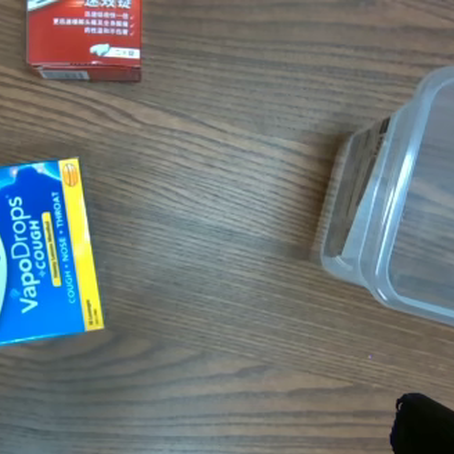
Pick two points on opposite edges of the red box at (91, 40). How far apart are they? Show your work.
Actual size ≈ 7.1 cm
Opposite edges: (26, 40), (141, 40)
Size in pixels = 141 - 26 = 115 px
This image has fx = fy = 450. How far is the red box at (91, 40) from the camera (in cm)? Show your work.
Depth = focal length · actual size / size in pixels = 450 · 7.1 / 115 = 27.8 cm
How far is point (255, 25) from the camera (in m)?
0.320
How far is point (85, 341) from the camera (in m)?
0.318
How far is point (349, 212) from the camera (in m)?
0.275
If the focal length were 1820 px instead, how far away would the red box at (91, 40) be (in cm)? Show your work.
Depth = focal length · actual size / size in pixels = 1820 · 7.1 / 115 = 112.4 cm
